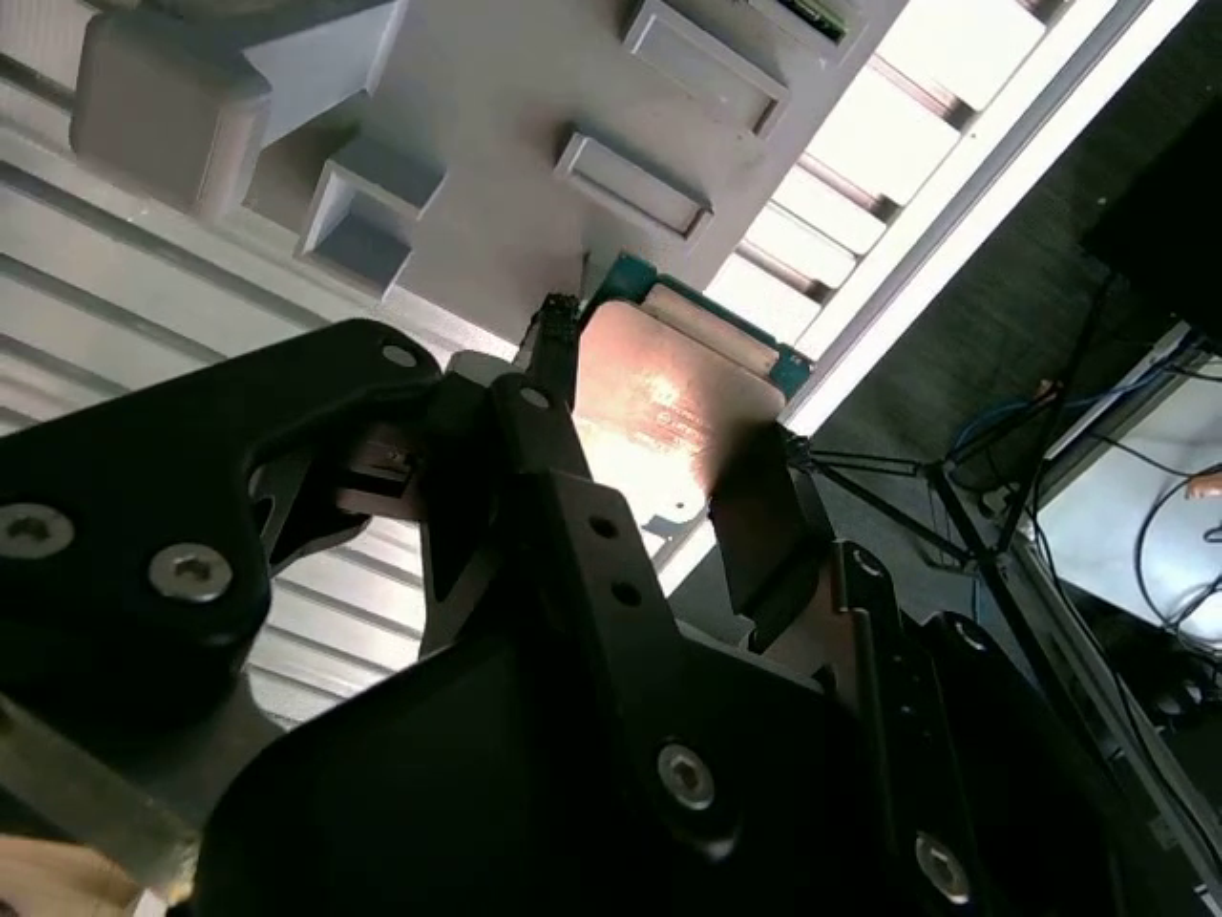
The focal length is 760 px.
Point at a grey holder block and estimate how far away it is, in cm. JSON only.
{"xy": [371, 190], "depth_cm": 24.4}
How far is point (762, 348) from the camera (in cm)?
14.1
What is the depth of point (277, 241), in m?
0.30
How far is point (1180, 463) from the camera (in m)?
1.21
